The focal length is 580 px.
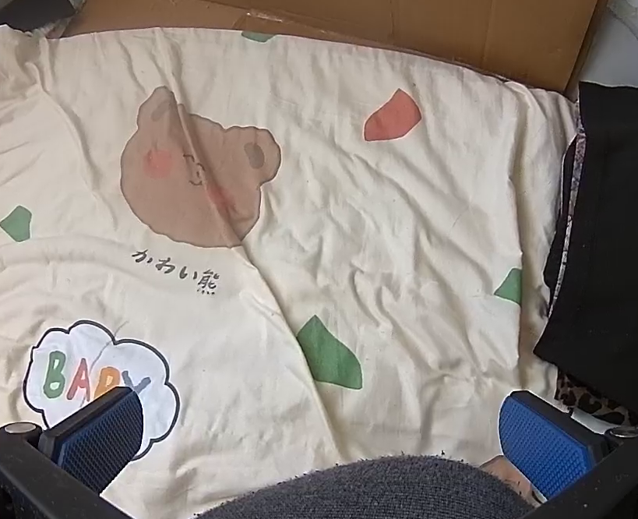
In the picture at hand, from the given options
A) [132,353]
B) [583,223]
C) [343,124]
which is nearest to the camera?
[583,223]

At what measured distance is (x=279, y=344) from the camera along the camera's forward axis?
0.566 meters

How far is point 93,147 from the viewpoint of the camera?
0.668 m

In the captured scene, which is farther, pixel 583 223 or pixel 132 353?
pixel 132 353

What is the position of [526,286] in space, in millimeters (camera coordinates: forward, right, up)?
(566, 211, -27)

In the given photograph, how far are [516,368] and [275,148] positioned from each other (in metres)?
0.356

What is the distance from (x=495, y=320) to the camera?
1.817 feet

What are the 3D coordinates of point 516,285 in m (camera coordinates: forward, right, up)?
(0.560, 0.197, -0.026)

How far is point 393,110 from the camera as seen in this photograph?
666mm

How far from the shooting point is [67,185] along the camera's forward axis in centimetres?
65.0

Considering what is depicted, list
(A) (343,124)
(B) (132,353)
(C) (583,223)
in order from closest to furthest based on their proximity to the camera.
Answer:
(C) (583,223) < (B) (132,353) < (A) (343,124)

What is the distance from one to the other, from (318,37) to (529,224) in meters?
0.374

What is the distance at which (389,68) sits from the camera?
0.692 m

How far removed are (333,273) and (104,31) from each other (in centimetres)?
49.2

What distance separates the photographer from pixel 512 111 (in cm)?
63.9

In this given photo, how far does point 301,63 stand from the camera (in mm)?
708

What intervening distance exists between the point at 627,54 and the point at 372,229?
36.3 cm

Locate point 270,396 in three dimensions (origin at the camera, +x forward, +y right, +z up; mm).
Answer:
(545, -46, -130)

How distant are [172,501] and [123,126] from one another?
0.441m

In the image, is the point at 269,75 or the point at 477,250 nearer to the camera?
the point at 477,250

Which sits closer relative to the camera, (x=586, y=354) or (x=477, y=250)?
(x=586, y=354)

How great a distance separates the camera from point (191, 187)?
64.1 centimetres

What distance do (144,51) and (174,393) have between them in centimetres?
45.8
